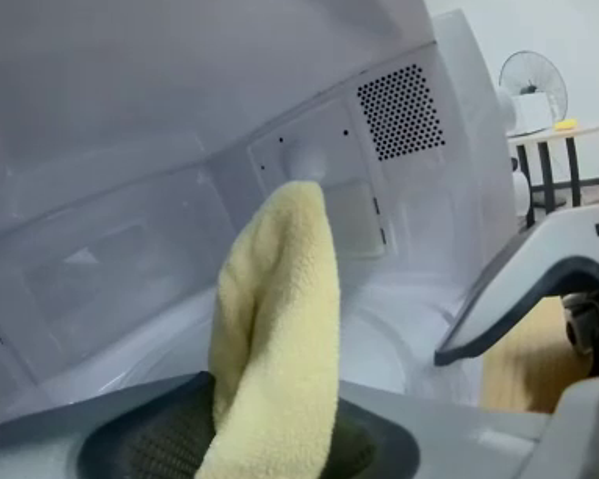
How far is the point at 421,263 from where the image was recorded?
194 millimetres

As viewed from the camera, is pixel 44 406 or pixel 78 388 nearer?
pixel 44 406

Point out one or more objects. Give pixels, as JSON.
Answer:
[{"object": "yellow cloth", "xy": [274, 346]}]

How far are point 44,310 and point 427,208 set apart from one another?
0.346 m

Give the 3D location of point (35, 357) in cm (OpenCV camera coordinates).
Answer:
(-23.7, 10.7, 11.6)

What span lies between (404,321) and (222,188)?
0.247 m

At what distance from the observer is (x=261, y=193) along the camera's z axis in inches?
10.13

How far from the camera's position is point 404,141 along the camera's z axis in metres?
0.166

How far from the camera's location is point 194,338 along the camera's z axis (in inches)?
7.98

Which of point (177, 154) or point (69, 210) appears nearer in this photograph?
point (69, 210)

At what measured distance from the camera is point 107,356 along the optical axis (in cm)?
17.6

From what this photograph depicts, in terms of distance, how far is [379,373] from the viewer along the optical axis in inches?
5.50

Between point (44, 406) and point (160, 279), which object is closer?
point (44, 406)

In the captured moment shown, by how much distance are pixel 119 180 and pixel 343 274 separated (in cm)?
24.9

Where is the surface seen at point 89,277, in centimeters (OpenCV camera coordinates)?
(-20.8, 3.6, 17.7)

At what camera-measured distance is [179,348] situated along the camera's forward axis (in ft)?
0.630

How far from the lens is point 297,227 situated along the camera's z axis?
3.83 inches

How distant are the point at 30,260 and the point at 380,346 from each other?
30.8cm
